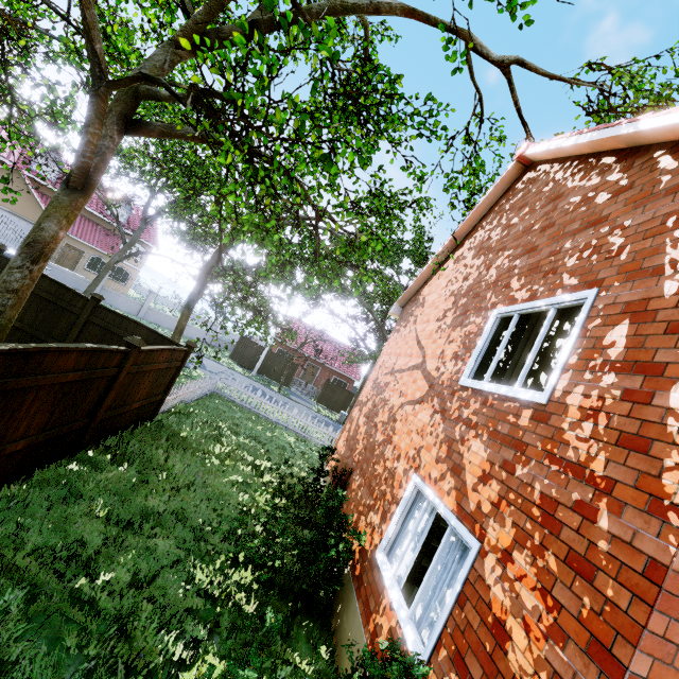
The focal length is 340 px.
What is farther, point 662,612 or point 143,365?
point 143,365

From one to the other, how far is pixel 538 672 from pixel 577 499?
1243 mm

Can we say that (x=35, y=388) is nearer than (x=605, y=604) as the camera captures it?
No

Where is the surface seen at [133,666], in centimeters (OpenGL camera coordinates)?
(-218, -346, -359)

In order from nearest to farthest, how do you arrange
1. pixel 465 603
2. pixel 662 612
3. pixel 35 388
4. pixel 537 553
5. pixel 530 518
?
1. pixel 662 612
2. pixel 537 553
3. pixel 530 518
4. pixel 465 603
5. pixel 35 388

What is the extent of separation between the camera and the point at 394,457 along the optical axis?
6559 mm

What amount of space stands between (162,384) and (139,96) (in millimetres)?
6439

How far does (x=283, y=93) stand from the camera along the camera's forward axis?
15.1ft

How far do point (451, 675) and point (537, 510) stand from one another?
1671mm

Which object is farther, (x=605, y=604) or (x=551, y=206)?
(x=551, y=206)

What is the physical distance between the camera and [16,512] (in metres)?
4.38

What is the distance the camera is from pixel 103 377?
5.92 metres

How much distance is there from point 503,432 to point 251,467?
774 cm

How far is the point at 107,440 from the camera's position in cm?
733

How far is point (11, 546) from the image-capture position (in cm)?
392

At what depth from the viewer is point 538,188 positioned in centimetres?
649

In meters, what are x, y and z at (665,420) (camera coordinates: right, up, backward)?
(2.36, -0.59, -2.46)

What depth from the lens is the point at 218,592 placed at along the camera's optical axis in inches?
195

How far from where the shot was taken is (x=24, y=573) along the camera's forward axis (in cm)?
391

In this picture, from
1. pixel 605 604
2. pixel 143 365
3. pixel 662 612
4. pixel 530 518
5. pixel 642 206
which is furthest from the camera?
pixel 143 365

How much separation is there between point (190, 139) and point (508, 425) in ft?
26.1

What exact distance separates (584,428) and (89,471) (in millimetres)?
7406

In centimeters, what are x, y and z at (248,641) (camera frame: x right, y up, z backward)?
(-119, -396, -445)
